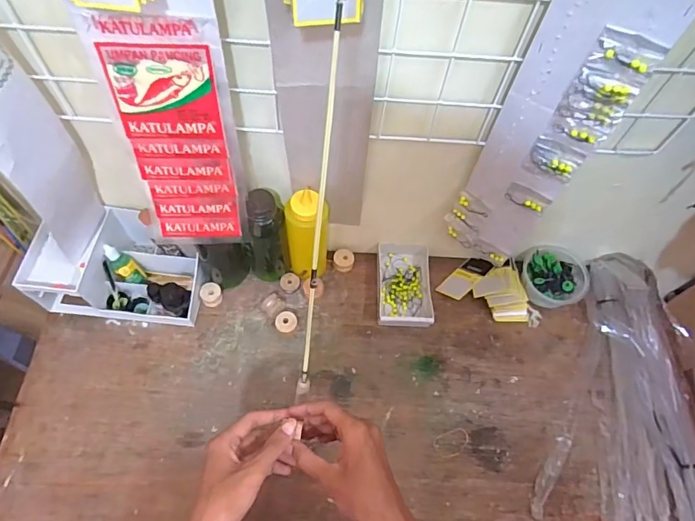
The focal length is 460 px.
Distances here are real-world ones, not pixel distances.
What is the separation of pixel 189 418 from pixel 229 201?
318 millimetres

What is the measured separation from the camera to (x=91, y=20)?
1.284 feet

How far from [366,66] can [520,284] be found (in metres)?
0.449

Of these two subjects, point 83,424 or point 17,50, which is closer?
point 17,50

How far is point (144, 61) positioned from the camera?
1.385 ft

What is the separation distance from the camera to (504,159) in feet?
1.735

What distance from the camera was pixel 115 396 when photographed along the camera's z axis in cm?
65.4

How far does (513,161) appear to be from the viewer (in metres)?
0.521

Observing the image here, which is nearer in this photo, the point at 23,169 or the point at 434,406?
the point at 23,169

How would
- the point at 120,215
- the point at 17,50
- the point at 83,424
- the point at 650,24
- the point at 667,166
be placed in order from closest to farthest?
the point at 650,24, the point at 17,50, the point at 667,166, the point at 83,424, the point at 120,215

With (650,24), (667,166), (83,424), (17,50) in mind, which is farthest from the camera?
(83,424)

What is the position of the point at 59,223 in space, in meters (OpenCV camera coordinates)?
(-0.365, -0.047, 0.584)

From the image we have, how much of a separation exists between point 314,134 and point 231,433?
0.349m

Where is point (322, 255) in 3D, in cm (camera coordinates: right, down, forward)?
(-4.0, -0.7, 73.9)

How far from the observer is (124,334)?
27.88 inches

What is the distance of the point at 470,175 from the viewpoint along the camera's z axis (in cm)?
59.8

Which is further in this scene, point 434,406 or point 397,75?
point 434,406

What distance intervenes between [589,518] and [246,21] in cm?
73.3

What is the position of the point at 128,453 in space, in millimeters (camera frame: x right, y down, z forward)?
(-297, 262, 623)

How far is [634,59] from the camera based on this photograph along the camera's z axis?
0.378 m

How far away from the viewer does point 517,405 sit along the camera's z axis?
0.685 meters

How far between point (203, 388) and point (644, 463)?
2.040 ft

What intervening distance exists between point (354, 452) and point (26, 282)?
20.41 inches
